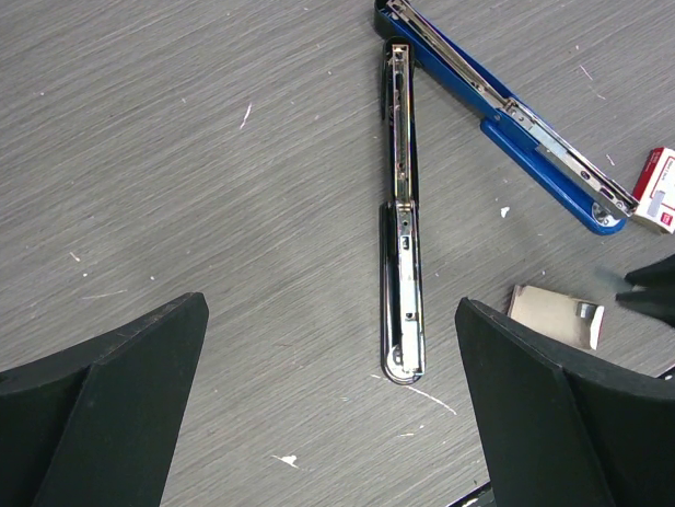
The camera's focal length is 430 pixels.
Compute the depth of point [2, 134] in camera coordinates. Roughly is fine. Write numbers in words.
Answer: Thirty-six centimetres.
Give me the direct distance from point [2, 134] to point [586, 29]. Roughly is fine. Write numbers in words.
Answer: Fifty-three centimetres.
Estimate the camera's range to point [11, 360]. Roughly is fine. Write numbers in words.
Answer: Thirty-five centimetres.
